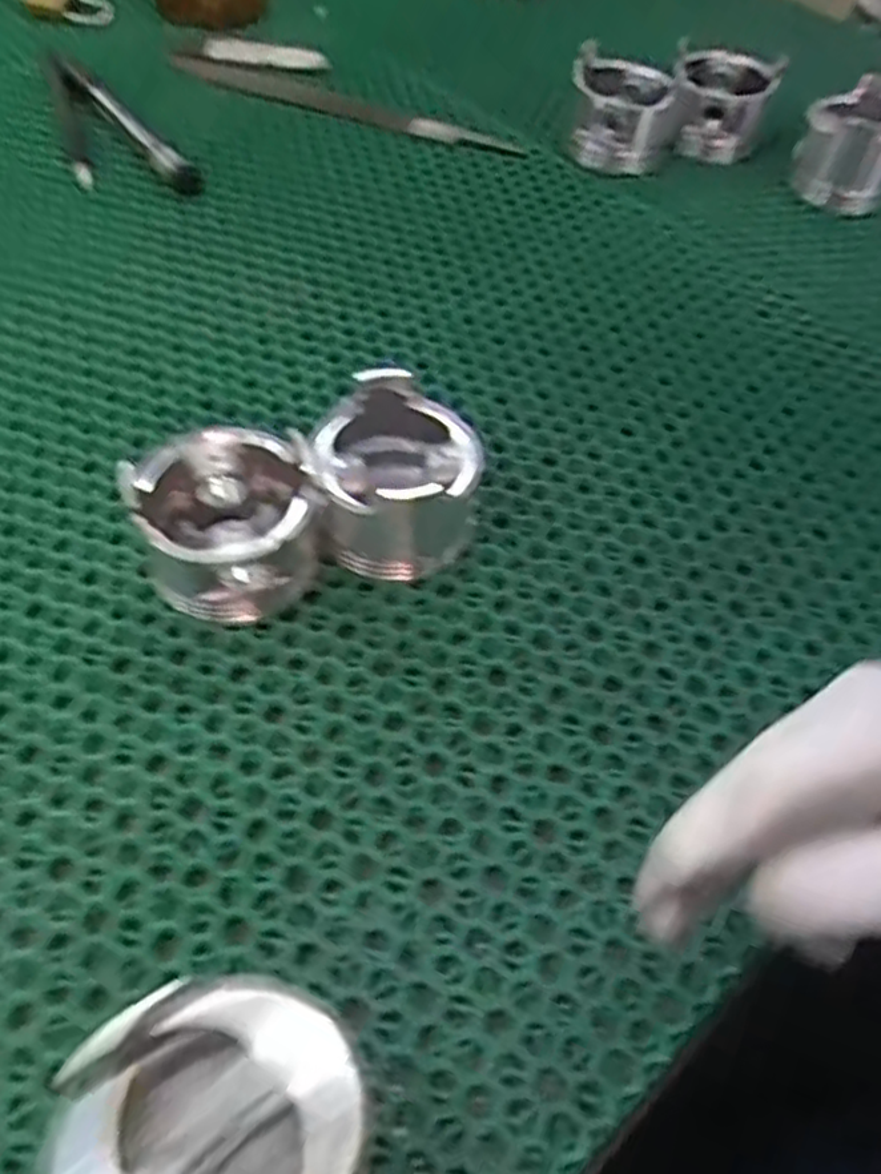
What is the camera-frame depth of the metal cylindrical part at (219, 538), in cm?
33.2
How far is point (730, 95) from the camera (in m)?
0.549
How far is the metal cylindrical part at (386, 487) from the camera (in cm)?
34.5
